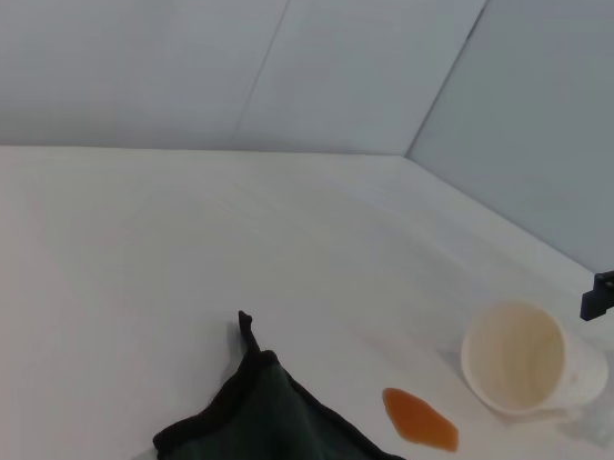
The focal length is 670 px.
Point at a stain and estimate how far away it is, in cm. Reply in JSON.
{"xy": [420, 419], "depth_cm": 39.4}
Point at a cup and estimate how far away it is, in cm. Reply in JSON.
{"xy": [525, 359], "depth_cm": 43.9}
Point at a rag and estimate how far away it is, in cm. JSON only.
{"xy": [275, 440], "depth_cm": 30.0}
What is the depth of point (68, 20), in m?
0.482
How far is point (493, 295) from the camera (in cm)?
63.4
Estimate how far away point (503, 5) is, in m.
0.881
